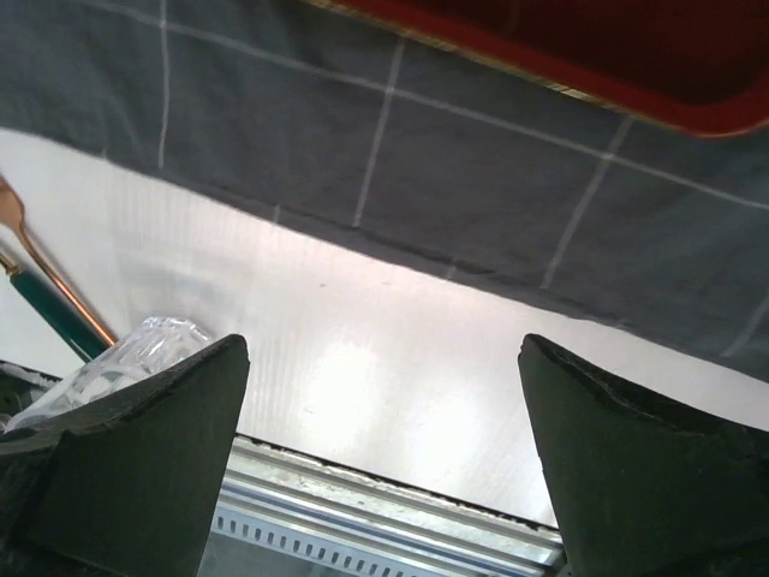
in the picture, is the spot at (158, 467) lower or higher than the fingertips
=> The spot at (158, 467) is lower in the picture.
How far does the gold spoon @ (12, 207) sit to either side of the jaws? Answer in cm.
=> Probably 20.9 centimetres to the left.
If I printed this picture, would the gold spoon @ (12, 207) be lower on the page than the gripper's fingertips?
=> No.
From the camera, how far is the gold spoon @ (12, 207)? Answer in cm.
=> About 26.1 centimetres.
